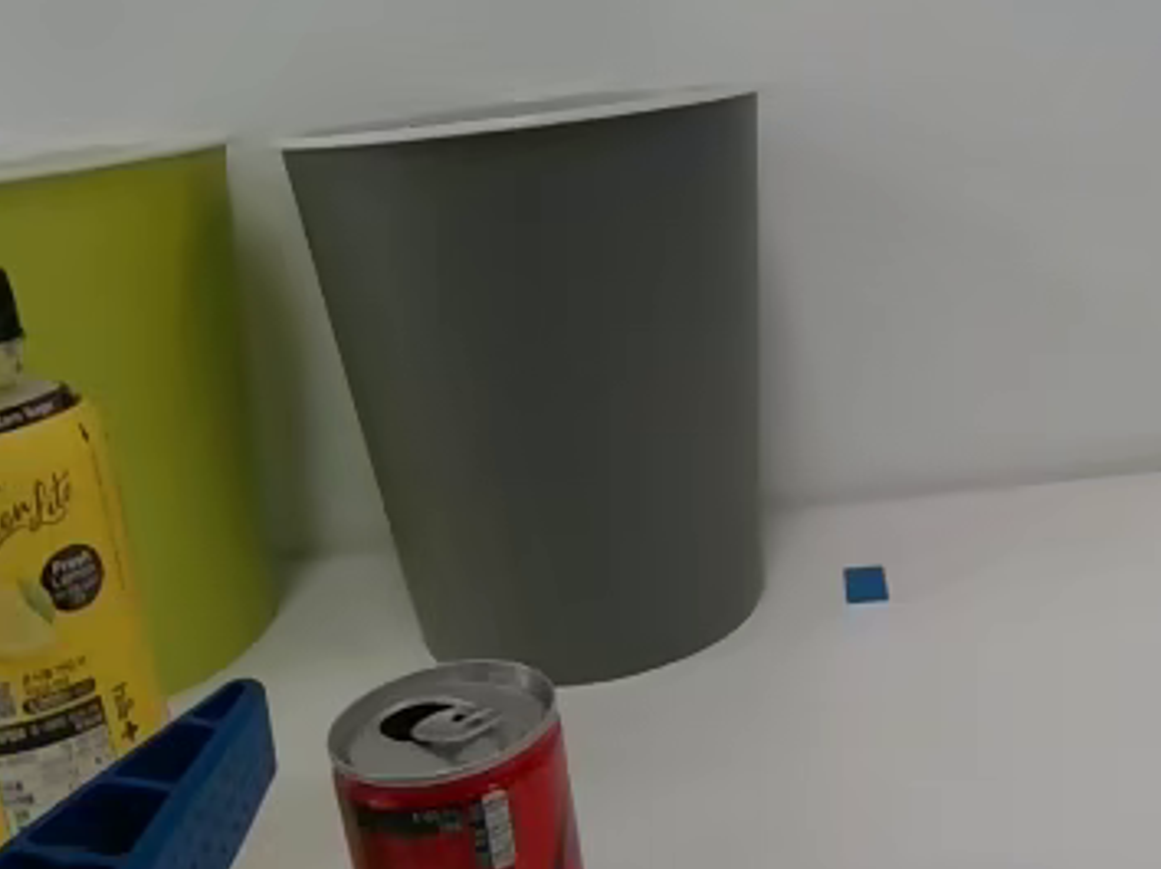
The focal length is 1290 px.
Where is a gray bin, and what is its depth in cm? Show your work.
Position in the image: (555, 375)
Endpoints: (360, 409), (759, 375)
Span in pixels = √((759 − 360)² + (409 − 375)²) = 400 px
True span ≈ 16.5 cm
Distance from the camera = focal length × true span ÷ span in pixels = 1290 × 16.5 ÷ 400 = 53.2 cm
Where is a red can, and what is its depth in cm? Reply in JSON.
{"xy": [457, 821], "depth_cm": 27.6}
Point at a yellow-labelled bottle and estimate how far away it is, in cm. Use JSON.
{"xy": [54, 631], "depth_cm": 37.1}
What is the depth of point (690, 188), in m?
0.489
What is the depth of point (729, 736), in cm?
47.6
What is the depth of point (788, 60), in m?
0.639
